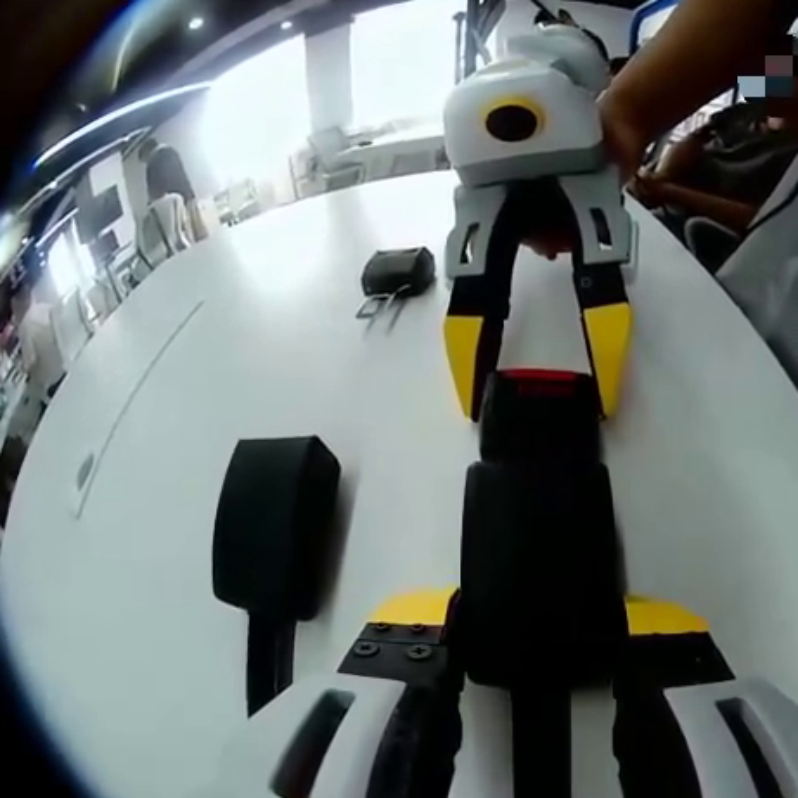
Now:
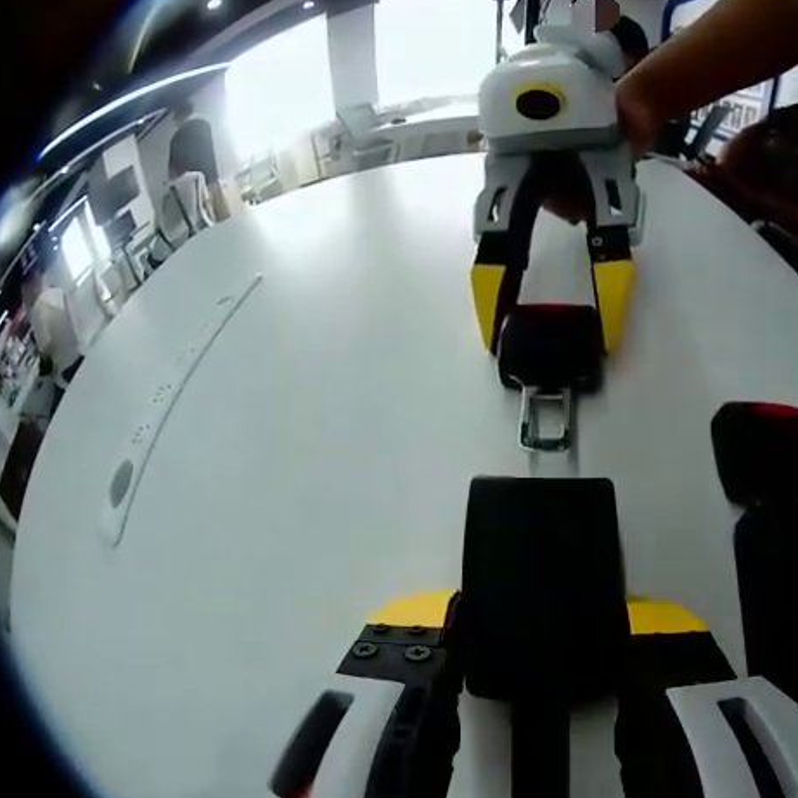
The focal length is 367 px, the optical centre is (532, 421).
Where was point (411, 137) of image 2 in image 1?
[378, 158]
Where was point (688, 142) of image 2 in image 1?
[648, 152]
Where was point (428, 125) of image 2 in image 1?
[396, 146]
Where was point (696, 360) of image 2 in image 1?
[516, 335]
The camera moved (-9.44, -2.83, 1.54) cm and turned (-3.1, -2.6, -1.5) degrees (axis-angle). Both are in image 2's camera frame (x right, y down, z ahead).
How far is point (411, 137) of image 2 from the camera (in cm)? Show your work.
Same point in image 1: (378, 158)
Lens distortion: too large to triangulate
Depth by eye ≈ 151.8 cm
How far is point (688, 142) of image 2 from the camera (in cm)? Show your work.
Same point in image 1: (648, 152)
Lens distortion: too large to triangulate
Depth by eye ≈ 125.5 cm
